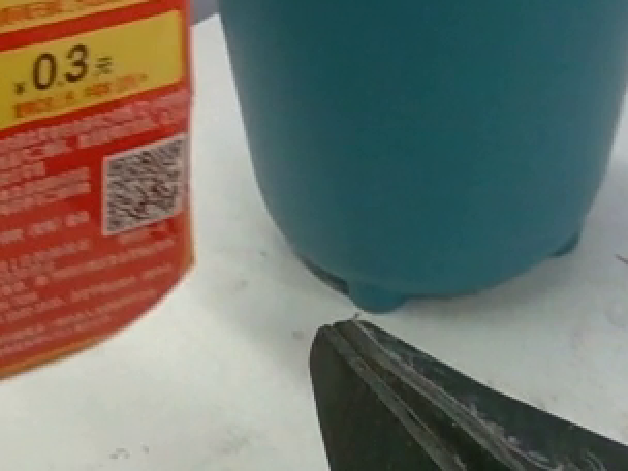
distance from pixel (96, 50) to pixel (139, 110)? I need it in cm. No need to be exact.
1

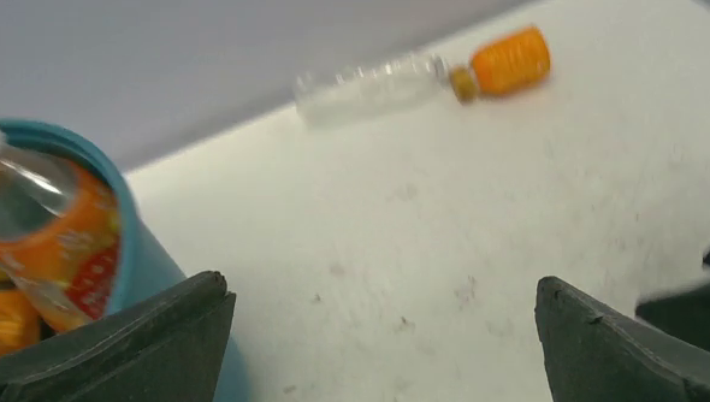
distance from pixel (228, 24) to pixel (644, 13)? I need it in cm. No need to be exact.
56

